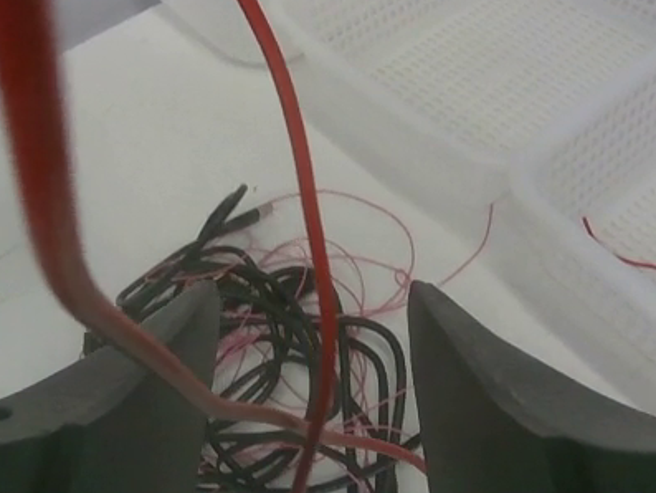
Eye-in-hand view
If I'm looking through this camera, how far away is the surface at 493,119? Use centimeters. Approximately 55.6 cm.
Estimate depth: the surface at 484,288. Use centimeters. Approximately 46.7 cm.
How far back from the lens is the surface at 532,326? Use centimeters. Approximately 44.7 cm.
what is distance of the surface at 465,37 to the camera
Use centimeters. Approximately 62.1 cm.
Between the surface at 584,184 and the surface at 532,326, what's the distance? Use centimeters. Approximately 10.6 cm.
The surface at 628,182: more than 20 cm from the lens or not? Yep.
